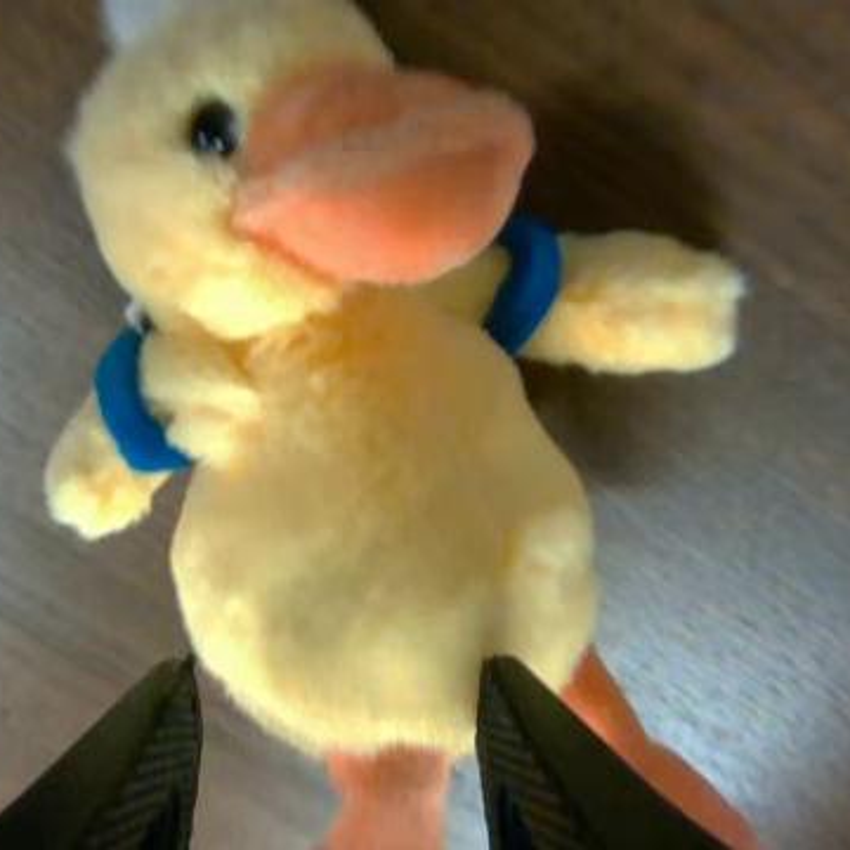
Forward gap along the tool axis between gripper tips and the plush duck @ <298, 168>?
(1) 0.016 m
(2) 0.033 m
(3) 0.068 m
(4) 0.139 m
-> (1) 0.016 m
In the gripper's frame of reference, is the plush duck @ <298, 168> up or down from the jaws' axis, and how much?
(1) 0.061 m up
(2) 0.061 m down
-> (1) 0.061 m up
